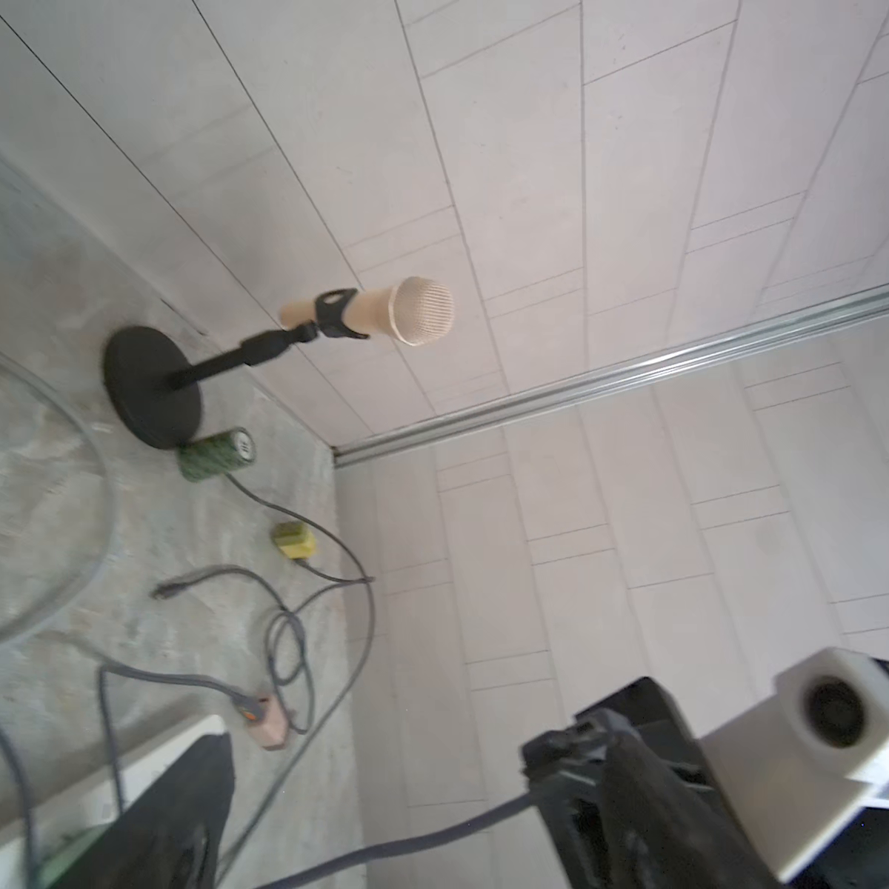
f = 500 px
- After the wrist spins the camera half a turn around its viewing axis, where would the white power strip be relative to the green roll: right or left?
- Right
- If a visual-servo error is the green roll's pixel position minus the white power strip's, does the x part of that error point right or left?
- Right
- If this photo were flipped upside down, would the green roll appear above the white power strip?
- No
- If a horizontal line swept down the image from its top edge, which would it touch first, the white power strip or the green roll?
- The green roll
